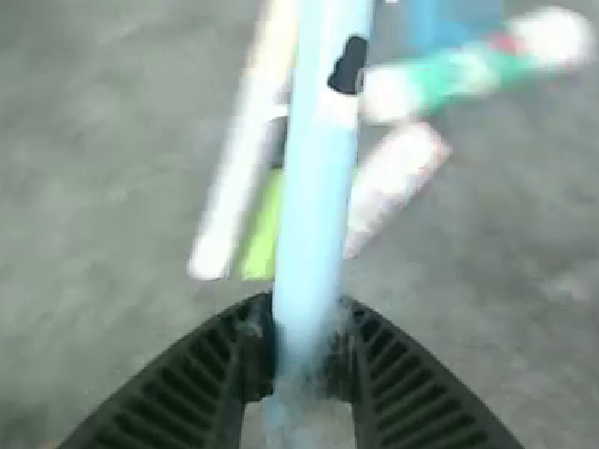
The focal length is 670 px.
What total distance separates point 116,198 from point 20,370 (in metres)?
0.069

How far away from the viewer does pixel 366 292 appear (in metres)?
0.250

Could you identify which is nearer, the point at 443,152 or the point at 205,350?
the point at 205,350

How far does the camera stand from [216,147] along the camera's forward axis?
0.793 feet

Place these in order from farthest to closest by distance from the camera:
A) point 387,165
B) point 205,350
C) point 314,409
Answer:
point 387,165
point 314,409
point 205,350

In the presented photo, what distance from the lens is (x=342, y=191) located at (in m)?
0.118

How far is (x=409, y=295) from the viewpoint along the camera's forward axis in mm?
252

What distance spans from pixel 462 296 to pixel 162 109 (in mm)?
131

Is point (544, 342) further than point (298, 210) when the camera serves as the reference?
Yes

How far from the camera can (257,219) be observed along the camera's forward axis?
24.5cm

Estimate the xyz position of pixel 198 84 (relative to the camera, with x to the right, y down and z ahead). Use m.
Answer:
(-0.036, -0.050, 0.240)

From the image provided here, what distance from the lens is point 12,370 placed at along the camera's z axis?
24.4 cm

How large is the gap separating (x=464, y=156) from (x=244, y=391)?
0.162 m

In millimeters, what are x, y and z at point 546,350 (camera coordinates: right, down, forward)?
(97, 49, 258)

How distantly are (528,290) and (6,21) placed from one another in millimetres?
211

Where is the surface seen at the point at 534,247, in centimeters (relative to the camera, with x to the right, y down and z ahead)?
(9.1, 0.9, 25.5)

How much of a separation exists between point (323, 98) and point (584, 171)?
0.590ft

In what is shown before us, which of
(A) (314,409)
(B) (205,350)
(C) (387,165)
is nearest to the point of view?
(B) (205,350)

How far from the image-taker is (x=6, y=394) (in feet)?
0.800

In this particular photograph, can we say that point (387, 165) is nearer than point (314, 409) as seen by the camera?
No

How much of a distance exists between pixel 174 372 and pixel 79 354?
0.151m

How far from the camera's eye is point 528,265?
10.04 inches

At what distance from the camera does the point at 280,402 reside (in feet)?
0.442
